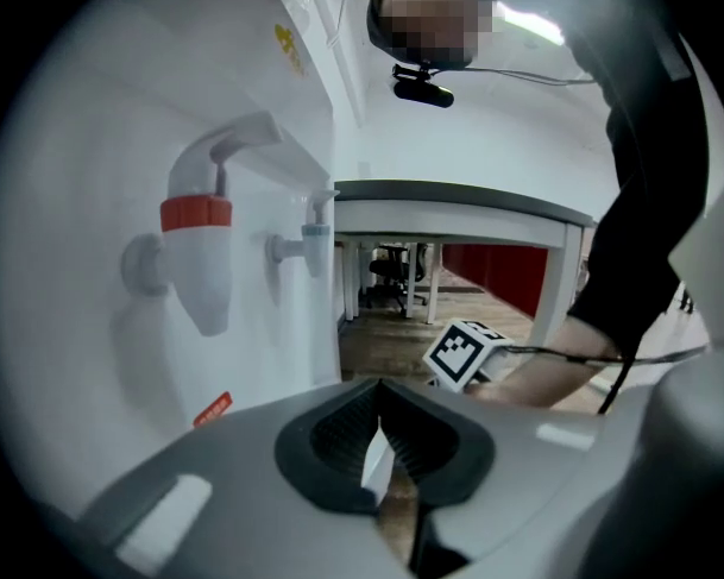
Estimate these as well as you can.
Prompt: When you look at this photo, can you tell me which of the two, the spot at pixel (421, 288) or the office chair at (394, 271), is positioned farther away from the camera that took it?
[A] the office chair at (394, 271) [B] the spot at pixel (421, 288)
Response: [B]

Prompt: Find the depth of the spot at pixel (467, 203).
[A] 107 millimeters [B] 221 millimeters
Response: [B]

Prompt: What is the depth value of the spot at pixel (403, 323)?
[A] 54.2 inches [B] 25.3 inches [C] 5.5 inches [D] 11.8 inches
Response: [A]

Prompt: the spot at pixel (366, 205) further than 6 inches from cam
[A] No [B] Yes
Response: [B]

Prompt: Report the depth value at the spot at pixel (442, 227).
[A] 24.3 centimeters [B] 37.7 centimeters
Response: [A]

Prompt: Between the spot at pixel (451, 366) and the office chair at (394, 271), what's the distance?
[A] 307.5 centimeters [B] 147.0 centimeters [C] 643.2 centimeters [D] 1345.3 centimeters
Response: [B]

